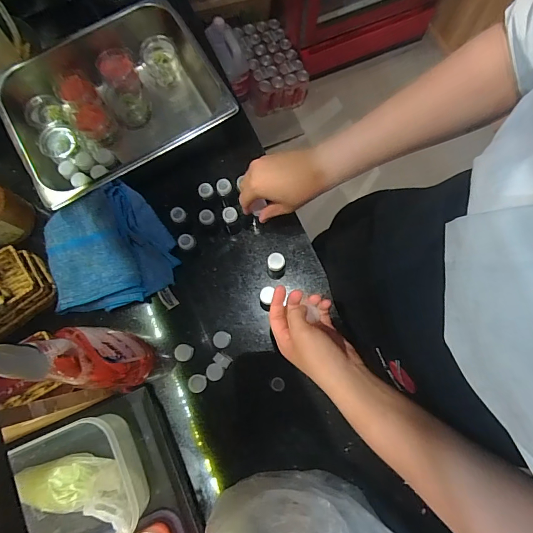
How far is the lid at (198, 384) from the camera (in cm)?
54.0
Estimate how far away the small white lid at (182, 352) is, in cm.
55.4
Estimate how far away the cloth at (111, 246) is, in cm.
55.3
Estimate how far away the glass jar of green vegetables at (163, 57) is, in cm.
63.5
